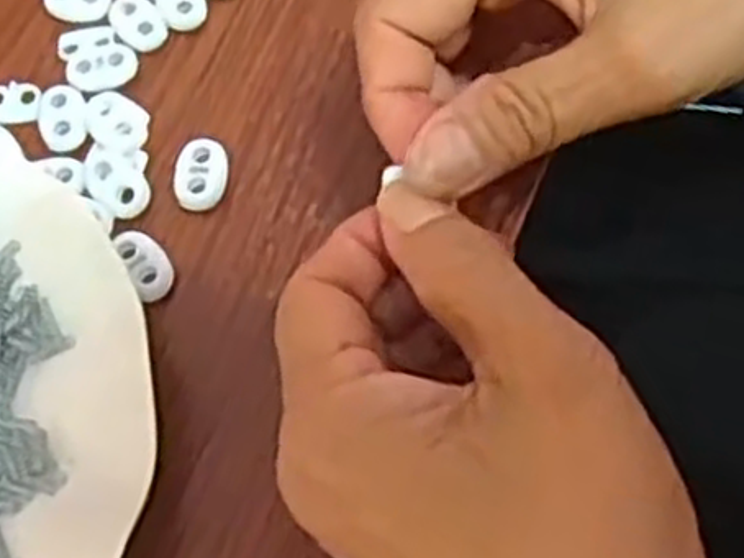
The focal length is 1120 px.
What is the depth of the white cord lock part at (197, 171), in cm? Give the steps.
Opposite edges: (199, 138), (199, 213)
True size ≈ 2.3 cm
Size in pixels = 213 − 138 = 75 px
Depth = focal length × true size / size in pixels = 1120 × 2.3 / 75 = 34.3 cm
